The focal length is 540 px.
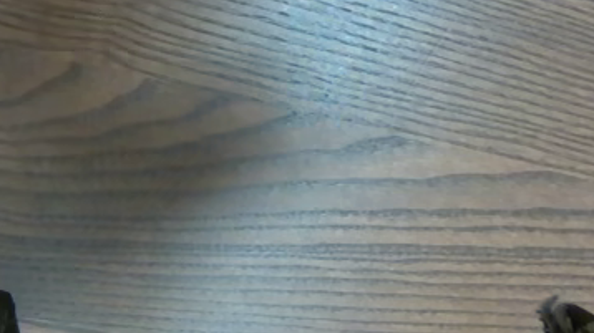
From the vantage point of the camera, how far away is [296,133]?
0.794 feet

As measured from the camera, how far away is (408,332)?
278 millimetres

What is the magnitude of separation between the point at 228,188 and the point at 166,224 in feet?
0.105

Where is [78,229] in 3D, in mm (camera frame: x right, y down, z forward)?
(-96, 28, 238)

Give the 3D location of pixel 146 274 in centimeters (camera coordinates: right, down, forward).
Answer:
(-6.9, 4.9, 24.8)

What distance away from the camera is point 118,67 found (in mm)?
222

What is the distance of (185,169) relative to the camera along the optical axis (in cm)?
23.8

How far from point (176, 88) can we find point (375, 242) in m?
0.118

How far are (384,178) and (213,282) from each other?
9.3 cm

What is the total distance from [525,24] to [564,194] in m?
0.089

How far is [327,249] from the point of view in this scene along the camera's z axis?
259mm

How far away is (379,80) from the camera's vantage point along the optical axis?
24.1cm

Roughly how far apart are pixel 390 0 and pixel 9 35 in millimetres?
160

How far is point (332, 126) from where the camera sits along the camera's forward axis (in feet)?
0.799

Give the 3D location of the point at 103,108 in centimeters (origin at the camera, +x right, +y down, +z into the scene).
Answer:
(-8.2, -2.5, 22.6)

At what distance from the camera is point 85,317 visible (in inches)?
9.81

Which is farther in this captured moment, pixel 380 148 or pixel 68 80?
pixel 380 148

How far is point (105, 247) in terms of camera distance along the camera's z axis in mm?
242

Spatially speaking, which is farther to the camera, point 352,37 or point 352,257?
point 352,257

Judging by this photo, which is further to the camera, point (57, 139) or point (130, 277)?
point (130, 277)

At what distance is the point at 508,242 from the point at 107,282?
0.195 meters
